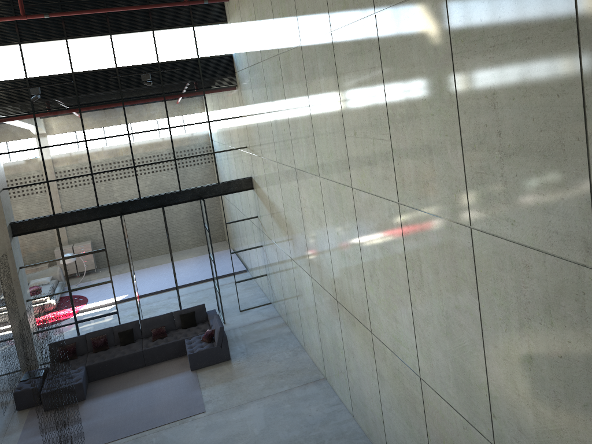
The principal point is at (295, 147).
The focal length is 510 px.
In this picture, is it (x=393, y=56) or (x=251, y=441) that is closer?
(x=393, y=56)

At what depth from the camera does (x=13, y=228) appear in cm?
1285

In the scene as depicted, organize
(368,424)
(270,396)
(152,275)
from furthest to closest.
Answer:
(152,275)
(270,396)
(368,424)

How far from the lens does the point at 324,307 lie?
995 centimetres

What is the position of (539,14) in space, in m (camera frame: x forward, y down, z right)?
(3.63, -0.96, 1.74)

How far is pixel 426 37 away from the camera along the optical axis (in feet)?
16.5

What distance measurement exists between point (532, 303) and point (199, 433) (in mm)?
7717

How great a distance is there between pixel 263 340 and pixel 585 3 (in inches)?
453

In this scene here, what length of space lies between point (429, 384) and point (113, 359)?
28.4 feet

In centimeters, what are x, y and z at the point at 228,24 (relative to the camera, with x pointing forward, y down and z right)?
(1412, -343, -189)

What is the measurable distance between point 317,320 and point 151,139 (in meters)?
6.62

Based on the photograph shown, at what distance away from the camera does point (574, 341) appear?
3844mm

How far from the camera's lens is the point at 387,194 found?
6456 mm

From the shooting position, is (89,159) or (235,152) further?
(235,152)

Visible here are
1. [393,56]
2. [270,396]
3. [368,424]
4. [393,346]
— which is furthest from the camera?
[270,396]

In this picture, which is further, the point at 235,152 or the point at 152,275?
the point at 152,275

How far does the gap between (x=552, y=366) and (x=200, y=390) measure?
875 centimetres

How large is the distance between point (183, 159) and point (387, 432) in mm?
8685

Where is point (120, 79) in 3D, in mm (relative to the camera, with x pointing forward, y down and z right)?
(13417, -1809, -4641)

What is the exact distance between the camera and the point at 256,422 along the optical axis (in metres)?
9.65

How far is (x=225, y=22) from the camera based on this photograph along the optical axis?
1412cm

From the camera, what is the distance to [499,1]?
3986 millimetres

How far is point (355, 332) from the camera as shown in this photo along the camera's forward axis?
8.48 meters
